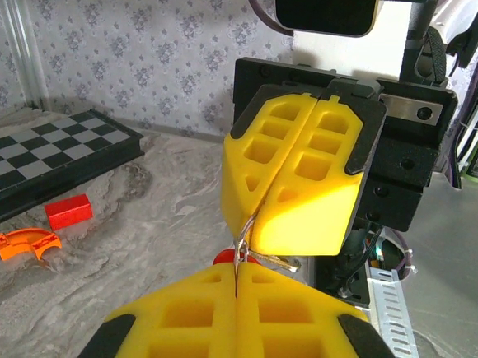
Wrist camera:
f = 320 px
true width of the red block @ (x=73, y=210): 39 mm
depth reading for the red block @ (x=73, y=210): 477 mm
